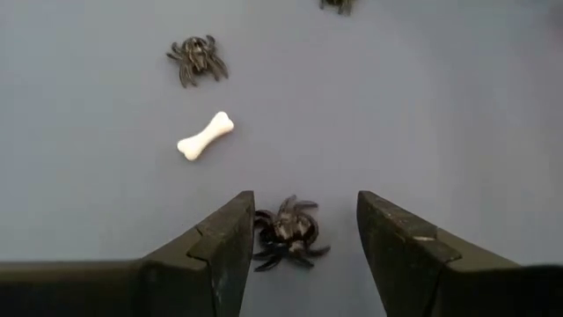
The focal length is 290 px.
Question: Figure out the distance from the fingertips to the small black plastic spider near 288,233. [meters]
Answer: Measured from the fingertips, the small black plastic spider near 288,233 is 0.013 metres away.

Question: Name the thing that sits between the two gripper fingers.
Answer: A dark toy spider

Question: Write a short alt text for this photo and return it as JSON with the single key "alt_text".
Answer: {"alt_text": "Dark toy spiders and a small white bone on a plain grey surface, with black gripper fingers around one spider."}

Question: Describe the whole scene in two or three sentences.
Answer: A gripper with two black fingers reaches over a plain grey surface, with a dark toy spider between its fingertips. A small white bone and another dark spider lie further away, towards the upper left. Part of one more dark object is cut off by the top edge of the photo.

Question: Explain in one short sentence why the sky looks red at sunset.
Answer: Sunlight passes through more air at sunset, which scatters away most of the blue light and leaves the red.

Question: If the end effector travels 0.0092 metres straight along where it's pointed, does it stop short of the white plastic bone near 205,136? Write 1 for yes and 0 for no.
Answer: 1

